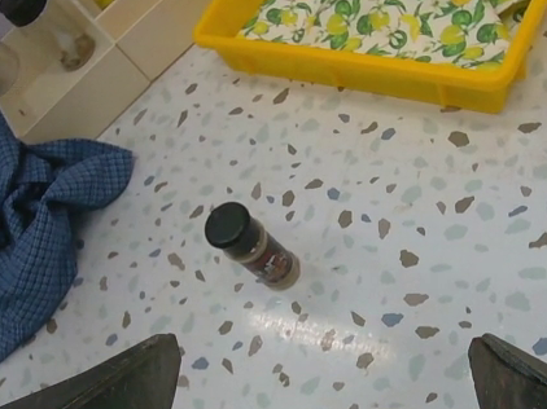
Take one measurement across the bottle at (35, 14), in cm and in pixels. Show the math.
Real span: about 5.7 cm
Opposite edges: (21, 30), (49, 0)
Span in pixels = sqrt((49 - 21)^2 + (30 - 0)^2) = 41 px
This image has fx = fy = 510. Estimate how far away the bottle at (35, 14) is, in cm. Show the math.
Distance = focal length * real span / span in pixels = 510 * 5.7 / 41 = 70.9 cm
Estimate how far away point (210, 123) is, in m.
0.61
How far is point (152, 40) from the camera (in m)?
0.63
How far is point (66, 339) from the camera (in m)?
0.57
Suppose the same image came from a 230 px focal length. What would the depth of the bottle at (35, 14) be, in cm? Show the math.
Distance = focal length * real span / span in pixels = 230 * 5.7 / 41 = 32.0 cm
